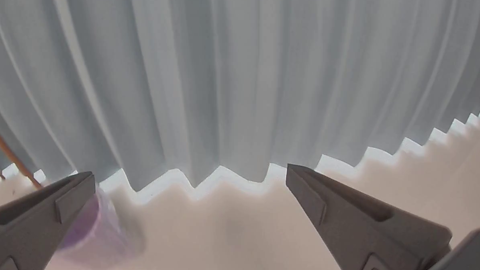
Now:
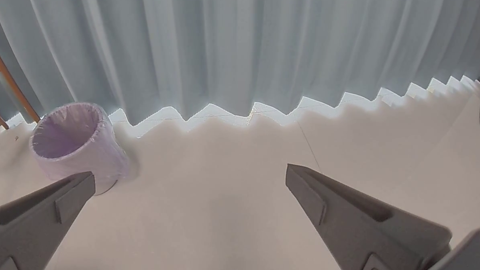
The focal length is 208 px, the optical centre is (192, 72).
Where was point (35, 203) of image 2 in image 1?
on the gripper
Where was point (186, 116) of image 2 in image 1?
[194, 182]
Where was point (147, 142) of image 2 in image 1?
[152, 211]
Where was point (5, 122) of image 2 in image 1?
[1, 173]
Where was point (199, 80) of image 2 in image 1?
[209, 148]
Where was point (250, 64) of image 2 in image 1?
[269, 138]
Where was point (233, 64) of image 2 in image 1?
[249, 135]
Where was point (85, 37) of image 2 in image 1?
[79, 102]
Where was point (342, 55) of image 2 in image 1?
[368, 116]
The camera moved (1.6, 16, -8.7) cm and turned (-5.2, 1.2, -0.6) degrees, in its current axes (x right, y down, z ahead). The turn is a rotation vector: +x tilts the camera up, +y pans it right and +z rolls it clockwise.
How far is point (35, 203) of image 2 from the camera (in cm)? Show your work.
Same point in image 1: it moves with the camera, so can't triangulate
Depth by eye ≈ 5.2 cm
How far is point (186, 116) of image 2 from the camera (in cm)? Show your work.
Same point in image 1: (194, 182)
Lens distortion: too large to triangulate
Depth by eye ≈ 79.7 cm
